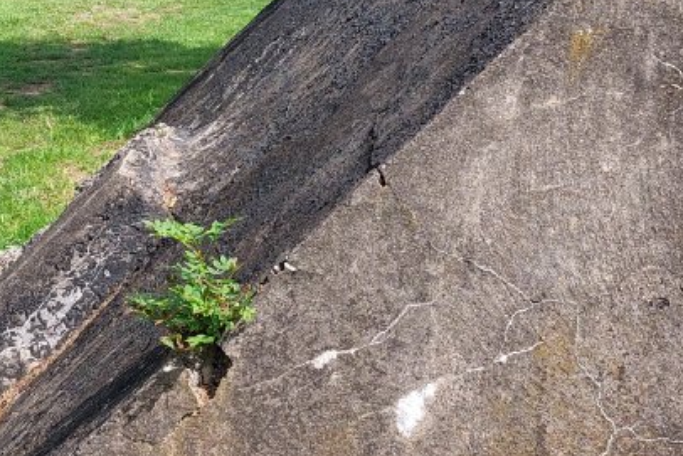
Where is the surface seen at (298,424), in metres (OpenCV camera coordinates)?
(-0.09, 0.45, 3.30)

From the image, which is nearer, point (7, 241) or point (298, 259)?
point (298, 259)

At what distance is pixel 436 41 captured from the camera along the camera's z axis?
376 cm

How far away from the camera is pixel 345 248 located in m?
3.25

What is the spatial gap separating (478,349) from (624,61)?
0.76 metres

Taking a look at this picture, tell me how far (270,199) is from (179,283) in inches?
20.2

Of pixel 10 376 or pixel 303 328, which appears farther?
pixel 10 376

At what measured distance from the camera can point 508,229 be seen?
10.7ft

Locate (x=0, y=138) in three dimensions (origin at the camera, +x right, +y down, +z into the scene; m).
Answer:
(-2.24, -0.60, 9.65)

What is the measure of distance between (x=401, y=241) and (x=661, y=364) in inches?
27.5

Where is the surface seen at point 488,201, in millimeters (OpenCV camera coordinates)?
(342, -62, 3261)

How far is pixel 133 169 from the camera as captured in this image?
5.07 meters

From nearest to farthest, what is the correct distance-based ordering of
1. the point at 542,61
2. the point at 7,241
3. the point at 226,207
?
the point at 542,61 → the point at 226,207 → the point at 7,241

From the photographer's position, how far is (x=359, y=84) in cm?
414

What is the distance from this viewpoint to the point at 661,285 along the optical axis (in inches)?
130

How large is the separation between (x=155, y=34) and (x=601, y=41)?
12.2 metres

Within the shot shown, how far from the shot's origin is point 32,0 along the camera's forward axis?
58.9ft

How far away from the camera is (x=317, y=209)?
11.1 ft

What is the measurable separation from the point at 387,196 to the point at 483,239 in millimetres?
246

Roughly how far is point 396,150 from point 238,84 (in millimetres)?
2639

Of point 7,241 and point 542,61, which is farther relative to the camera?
point 7,241

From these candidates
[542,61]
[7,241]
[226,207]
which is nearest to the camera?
[542,61]

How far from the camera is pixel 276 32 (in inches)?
243
